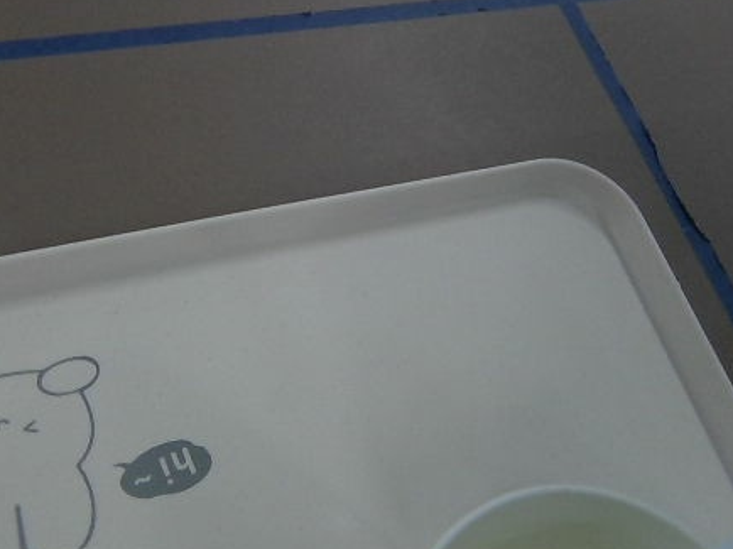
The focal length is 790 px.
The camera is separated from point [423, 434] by 27.4 centimetres.
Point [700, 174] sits 35.8 centimetres from the camera.
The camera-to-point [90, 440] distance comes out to 24.8 centimetres.
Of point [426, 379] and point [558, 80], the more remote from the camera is point [558, 80].
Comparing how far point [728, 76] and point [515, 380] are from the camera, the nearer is point [515, 380].
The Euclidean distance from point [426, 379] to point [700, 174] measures 17.1 centimetres.
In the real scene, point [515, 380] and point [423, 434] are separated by 4.2 centimetres, point to point.
